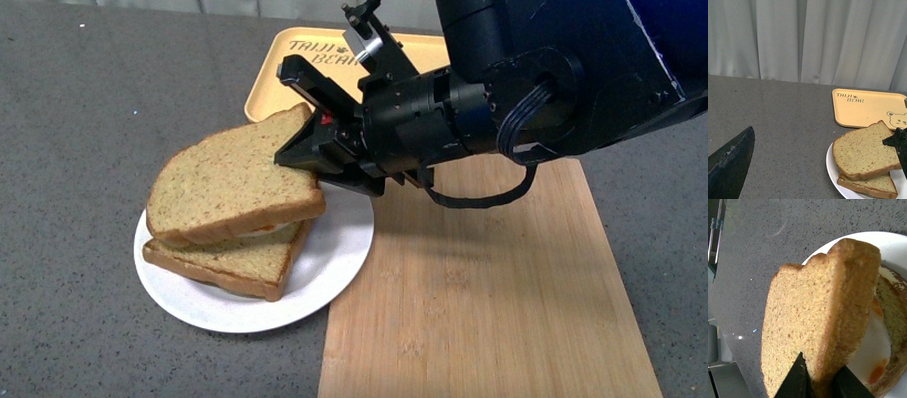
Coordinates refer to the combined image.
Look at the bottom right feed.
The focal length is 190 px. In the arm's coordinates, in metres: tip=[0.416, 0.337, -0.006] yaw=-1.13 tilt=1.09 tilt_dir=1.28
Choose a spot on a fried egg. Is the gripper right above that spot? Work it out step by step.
Fried egg: pixel (875, 344)
Where the gripper would land: (892, 349)
Gap right in the picture ≈ 0.012 m (measured in the arm's xy plane; from this camera angle, the point appears left of the landing spot)
Gap up in the picture ≈ 0.006 m
Picture right, in the arm's axes = (cos(yaw), sin(yaw)) = (cos(-1.13), sin(-1.13)) = (0.427, -0.904)
Picture up, in the arm's axes = (-sin(yaw), cos(yaw)) = (0.904, 0.427)
Move = gap right × picture right + gap up × picture up = 0.012 × (0.427, -0.904) + 0.006 × (0.904, 0.427) = (0.011, -0.008) m
Goal = tip + move = (0.416, 0.337) + (0.011, -0.008) = (0.427, 0.329) m
Distance to move = √(0.011² + (-0.008)²) = 0.014 m
Lined up (within 0.02 m)? 0.014 < 0.02, so yes
